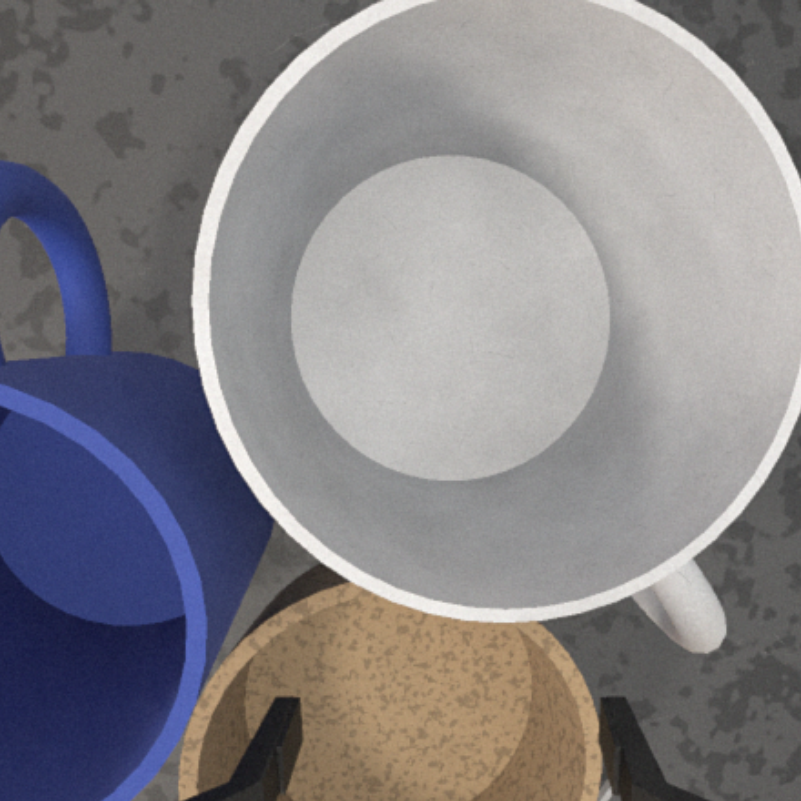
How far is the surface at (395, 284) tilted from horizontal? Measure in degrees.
0
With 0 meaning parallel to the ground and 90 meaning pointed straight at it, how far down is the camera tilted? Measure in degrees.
84
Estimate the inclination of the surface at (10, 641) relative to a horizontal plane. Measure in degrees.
90
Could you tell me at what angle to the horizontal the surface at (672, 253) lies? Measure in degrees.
88
